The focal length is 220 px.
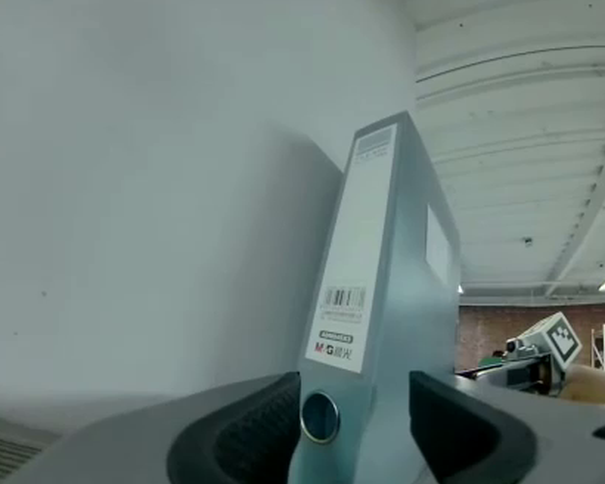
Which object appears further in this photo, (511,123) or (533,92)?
(511,123)

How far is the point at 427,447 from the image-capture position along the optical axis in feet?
0.18

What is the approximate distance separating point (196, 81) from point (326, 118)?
0.489 feet

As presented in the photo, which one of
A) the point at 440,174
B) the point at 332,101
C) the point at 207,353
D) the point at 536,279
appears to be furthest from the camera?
the point at 536,279

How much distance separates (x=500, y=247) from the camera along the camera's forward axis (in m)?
2.18

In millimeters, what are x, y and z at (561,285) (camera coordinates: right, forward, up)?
(4236, 2086, -634)

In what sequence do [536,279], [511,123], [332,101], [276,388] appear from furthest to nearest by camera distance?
[536,279] > [511,123] > [332,101] > [276,388]

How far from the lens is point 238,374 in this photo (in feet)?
0.49

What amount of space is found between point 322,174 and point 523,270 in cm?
406.6

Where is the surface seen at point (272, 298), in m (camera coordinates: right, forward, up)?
(-0.025, 0.179, -0.045)

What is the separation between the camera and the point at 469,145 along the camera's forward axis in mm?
1367

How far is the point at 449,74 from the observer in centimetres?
103.1

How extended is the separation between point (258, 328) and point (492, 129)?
1.92m

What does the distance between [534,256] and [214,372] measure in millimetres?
3727

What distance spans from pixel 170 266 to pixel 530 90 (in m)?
1.88

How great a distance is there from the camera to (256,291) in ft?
0.56

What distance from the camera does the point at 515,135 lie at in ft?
3.58

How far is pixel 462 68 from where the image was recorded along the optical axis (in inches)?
37.67

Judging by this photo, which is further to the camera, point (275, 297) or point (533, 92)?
point (533, 92)

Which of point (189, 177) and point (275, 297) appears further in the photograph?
point (275, 297)

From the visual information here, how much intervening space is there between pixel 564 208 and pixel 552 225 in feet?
1.01

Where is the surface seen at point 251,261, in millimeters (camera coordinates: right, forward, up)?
(-38, 171, -15)

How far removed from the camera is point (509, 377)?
0.510 feet
